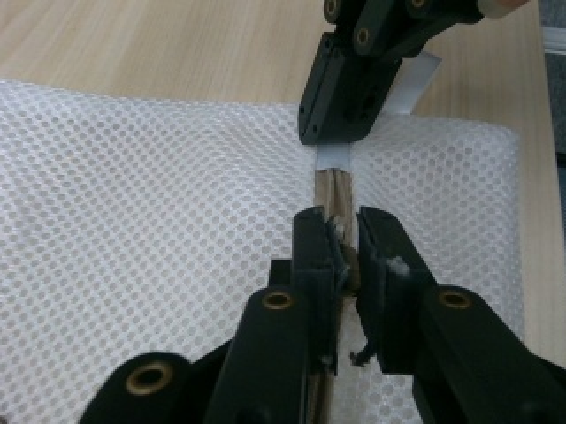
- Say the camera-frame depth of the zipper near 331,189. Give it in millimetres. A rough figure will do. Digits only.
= 142
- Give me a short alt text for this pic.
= Black robot grippers over white mesh fabric
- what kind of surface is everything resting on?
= Light wood-grain tabletop
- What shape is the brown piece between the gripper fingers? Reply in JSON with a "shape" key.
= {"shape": "long narrow strip"}
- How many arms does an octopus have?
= Eight
